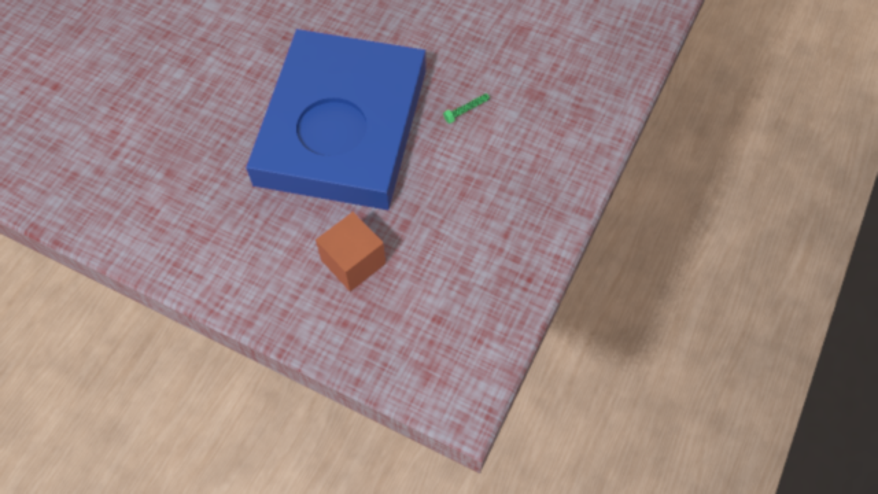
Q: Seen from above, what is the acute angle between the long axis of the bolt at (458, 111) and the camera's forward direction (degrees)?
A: approximately 58 deg
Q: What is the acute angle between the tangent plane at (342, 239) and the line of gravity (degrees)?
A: approximately 90 deg
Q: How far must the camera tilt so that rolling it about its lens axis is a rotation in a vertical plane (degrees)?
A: approximately 63 deg
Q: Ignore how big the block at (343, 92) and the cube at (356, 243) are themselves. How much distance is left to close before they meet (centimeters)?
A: approximately 2 centimeters
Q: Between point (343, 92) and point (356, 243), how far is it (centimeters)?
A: approximately 11 centimeters
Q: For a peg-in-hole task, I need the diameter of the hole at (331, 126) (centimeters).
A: approximately 4 centimeters
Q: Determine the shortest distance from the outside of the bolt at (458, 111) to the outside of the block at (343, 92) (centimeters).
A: approximately 2 centimeters
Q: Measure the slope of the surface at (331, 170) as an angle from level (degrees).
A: approximately 0 deg
